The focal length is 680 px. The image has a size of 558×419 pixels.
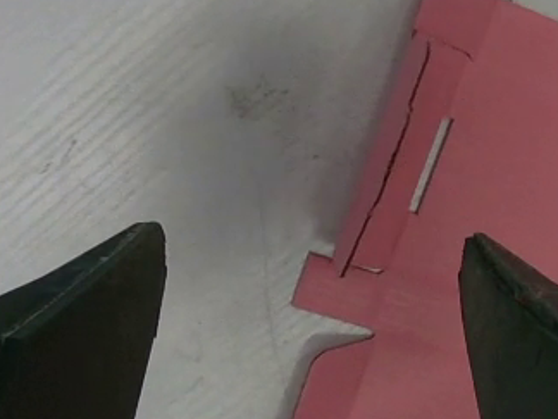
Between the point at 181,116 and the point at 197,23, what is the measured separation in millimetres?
31

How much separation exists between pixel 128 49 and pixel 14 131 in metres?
0.04

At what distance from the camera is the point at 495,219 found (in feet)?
0.78

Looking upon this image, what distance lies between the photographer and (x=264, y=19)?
0.22 m

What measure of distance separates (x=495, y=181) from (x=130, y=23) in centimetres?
13.5

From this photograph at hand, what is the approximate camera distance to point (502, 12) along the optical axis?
22.2cm

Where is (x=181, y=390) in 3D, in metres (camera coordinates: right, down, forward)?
(-0.034, 0.063, 0.246)

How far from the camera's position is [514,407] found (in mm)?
102

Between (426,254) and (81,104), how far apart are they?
0.418ft

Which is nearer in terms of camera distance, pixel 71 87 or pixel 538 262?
pixel 71 87

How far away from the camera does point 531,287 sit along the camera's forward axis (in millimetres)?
105

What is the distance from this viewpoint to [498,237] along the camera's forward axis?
0.24 metres

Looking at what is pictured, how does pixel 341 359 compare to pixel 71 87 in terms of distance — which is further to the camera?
pixel 341 359

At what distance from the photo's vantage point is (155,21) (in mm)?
218

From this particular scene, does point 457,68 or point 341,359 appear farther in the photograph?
point 341,359

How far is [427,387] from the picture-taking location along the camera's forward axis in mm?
250

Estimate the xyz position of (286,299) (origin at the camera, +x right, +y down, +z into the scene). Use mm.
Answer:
(3, 31, 241)

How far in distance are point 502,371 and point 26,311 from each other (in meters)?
0.07

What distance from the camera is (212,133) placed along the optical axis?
0.23m

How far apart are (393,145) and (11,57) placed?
0.418ft

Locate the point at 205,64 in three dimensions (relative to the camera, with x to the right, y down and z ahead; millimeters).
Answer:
(-24, -47, 222)
